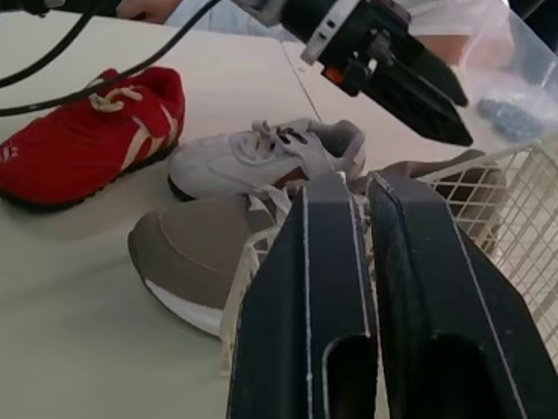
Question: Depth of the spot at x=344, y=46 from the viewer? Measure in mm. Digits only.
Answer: 347

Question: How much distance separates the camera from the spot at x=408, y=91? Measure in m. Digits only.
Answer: 0.359

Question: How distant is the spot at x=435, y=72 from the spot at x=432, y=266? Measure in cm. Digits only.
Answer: 32.0

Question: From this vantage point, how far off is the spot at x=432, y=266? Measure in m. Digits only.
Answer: 0.069

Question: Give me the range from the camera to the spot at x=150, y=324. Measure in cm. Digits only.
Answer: 36.5

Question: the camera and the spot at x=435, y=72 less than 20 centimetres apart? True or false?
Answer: false

